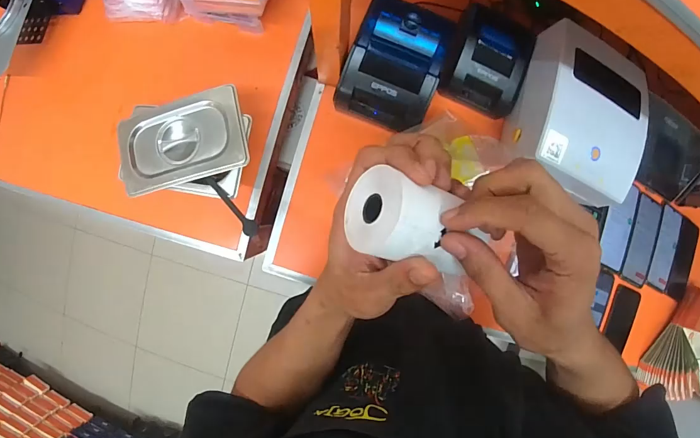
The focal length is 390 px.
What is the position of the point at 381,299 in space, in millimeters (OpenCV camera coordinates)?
(20, 49, 232)

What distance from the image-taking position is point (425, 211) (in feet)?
0.66

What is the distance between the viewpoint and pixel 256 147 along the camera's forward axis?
561mm

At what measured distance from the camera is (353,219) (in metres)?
0.22

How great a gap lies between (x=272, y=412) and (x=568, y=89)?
492 mm

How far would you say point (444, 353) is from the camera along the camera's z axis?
1.086 feet

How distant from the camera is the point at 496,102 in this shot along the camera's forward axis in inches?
21.02

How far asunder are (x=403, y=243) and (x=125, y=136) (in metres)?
0.43

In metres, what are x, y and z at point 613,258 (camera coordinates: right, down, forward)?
(0.484, 0.059, 0.582)

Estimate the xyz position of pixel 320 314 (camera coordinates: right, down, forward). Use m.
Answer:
(-0.023, 0.075, 0.295)

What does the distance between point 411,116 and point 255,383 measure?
403 mm

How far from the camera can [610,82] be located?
414 mm

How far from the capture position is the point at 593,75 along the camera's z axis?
41.0 cm

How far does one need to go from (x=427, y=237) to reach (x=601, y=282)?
56.8 cm

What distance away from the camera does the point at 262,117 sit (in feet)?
1.84

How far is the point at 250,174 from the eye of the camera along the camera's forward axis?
1.819ft
